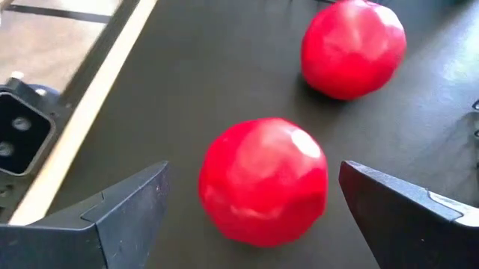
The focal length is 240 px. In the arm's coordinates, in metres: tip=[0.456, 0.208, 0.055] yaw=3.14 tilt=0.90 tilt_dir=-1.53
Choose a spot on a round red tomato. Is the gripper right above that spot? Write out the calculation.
Round red tomato: at (263, 187)
Going straight down, the gripper lands at: (263, 176)
Error right in the image: about 0.000 m
Error up in the image: about -0.007 m
Image right, in the arm's axes = (cos(yaw), sin(yaw)) = (cos(3.14), sin(3.14)) = (-1.000, 0.002)
Image up, in the arm's axes = (-sin(yaw), cos(yaw)) = (-0.002, -1.000)
Move = error right * image right + error up * image up = 0.000 * (-1.000, 0.002) + (-0.007) * (-0.002, -1.000) = (0.000, 0.007) m
New position = tip + move = (0.456, 0.208) + (0.000, 0.007) = (0.456, 0.215) m
Distance to move = sqrt(0.000^2 + 0.007^2) = 0.007 m
Lined up (within 0.02 m)? 0.007 < 0.02, so yes
